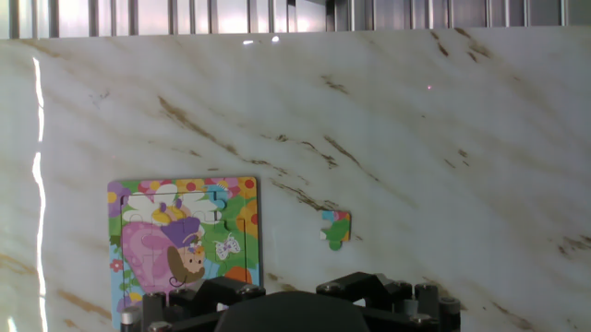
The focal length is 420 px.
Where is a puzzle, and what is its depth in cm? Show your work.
Position in the image: (183, 221)
Edge pixels: (109, 255), (258, 250)
Span in the image = √((258 − 109)² + (255 − 250)²) = 149 px
Physical span ≈ 15.0 cm
Depth = focal length × physical span ÷ span in the image = 420 × 15.0 ÷ 149 = 42.3 cm
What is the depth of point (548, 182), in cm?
43.3
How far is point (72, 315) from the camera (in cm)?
42.3
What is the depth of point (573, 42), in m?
0.433
